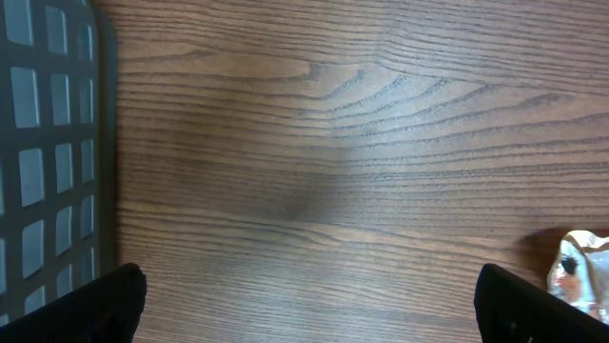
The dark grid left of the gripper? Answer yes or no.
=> yes
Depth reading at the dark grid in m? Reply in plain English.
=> Approximately 0.139 m.
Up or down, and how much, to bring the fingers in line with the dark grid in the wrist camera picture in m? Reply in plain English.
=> Roughly 0.058 m up.
